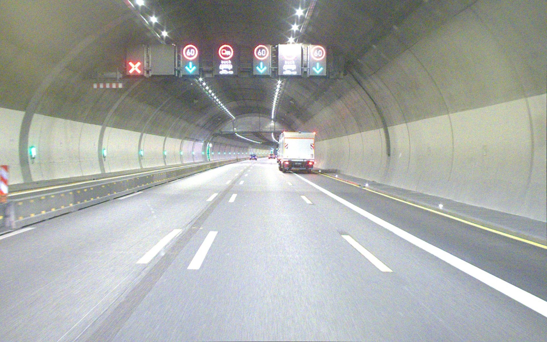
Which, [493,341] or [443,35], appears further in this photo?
[443,35]

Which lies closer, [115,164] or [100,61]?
[100,61]

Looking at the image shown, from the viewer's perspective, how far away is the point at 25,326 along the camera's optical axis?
8.51 metres

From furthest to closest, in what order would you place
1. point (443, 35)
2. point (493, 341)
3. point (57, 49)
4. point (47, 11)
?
point (57, 49) > point (47, 11) > point (443, 35) > point (493, 341)

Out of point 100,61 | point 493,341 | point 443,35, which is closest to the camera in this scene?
point 493,341

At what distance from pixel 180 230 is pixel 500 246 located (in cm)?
599

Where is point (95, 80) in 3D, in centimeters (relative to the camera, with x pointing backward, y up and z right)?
(-4826, 428, -870)

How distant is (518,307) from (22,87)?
2983 centimetres

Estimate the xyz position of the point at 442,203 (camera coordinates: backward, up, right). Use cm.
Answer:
(-3184, -117, 559)

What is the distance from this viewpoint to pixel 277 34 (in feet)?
175

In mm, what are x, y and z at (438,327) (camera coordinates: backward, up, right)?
(-8859, -1446, 1509)

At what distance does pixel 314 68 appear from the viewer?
4704 cm

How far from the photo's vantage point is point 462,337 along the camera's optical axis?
8.50 metres

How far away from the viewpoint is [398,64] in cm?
3984

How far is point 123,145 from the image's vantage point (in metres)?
67.4

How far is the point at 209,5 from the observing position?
44037 mm

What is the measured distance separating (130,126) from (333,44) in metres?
24.5

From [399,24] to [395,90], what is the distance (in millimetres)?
11897

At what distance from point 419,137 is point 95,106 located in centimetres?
1872

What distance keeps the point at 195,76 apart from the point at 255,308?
3813cm

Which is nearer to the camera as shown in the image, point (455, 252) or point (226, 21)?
point (455, 252)

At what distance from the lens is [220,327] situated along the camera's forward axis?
8627mm

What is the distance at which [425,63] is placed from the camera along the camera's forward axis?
3500 cm
